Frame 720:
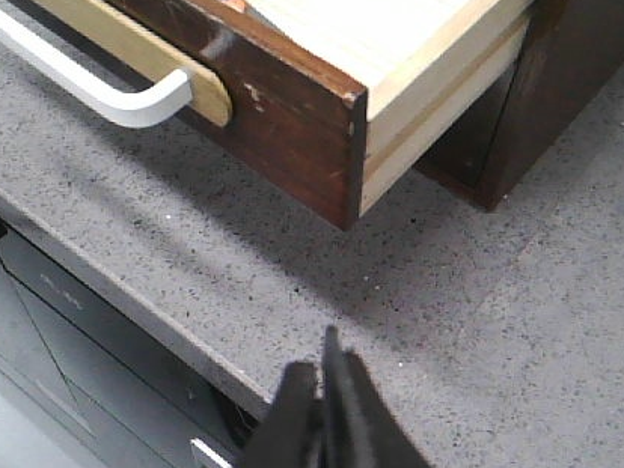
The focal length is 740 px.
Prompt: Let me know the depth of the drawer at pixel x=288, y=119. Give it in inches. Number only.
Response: 10.7

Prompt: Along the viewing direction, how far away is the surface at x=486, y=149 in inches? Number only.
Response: 16.1

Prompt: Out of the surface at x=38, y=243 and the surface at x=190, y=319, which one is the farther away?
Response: surface at x=38, y=243

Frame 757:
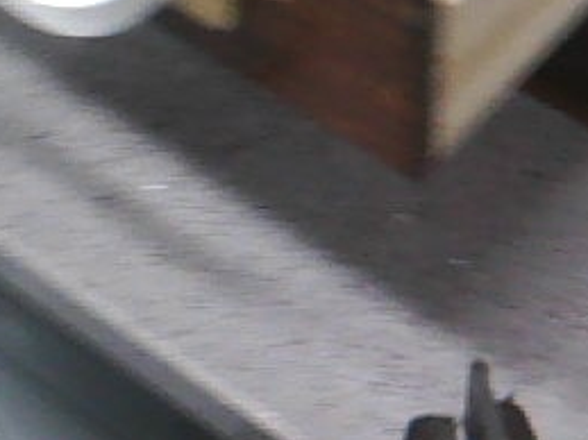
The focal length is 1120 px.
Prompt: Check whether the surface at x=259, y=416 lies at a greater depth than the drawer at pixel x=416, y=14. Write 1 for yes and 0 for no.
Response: 1

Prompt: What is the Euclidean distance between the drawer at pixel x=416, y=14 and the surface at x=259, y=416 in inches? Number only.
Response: 7.1

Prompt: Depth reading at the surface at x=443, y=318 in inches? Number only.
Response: 15.6

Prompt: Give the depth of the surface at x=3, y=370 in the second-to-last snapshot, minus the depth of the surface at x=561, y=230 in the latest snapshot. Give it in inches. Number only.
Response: 31.6

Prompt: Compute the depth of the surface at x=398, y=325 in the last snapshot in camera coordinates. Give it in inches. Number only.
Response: 15.6

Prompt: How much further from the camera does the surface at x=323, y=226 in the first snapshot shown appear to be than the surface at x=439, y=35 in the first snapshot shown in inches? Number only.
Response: 6.3

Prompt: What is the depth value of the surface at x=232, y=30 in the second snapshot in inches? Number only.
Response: 12.0

